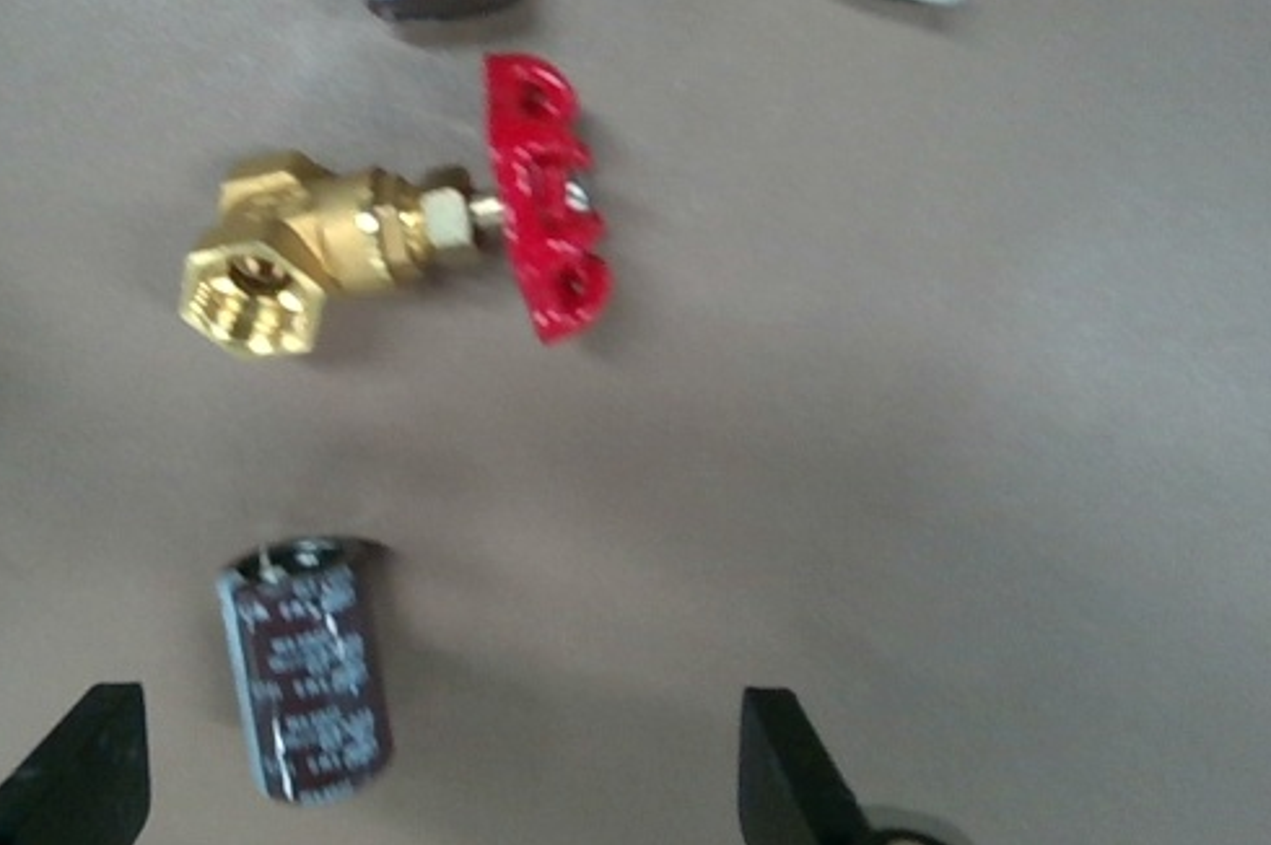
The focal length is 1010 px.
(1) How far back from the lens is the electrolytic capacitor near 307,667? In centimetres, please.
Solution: The electrolytic capacitor near 307,667 sits about 19.7 cm away.
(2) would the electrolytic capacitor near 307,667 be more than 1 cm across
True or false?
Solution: True.
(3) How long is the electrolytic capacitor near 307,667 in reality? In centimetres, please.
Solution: Roughly 5.2 cm at its longest.
